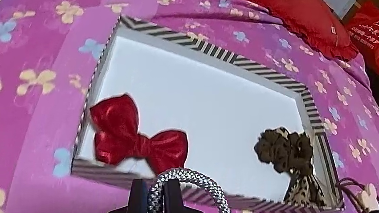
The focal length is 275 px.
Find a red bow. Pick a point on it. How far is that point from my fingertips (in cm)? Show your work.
Where the fingertips would meet: pixel (156, 188), depth ≈ 13.1 cm
Red bow: pixel (138, 140), depth ≈ 25.6 cm
Forward = object depth − fingertip depth = 25.6 − 13.1 = 12.5 cm
Right of the fingertips ≈ -1.7 cm
Down from the fingertips ≈ -1.3 cm
Total distance = √(forward² + right² + down²) = √(12.5² + (-1.7)² + (-1.3)²) = 12.7 cm
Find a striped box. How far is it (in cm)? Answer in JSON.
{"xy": [203, 45], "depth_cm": 37.8}
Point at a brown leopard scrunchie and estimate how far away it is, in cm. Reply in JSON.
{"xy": [288, 156], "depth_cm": 31.5}
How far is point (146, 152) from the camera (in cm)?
25.3
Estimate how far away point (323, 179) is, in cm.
32.7
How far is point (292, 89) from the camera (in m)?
0.421
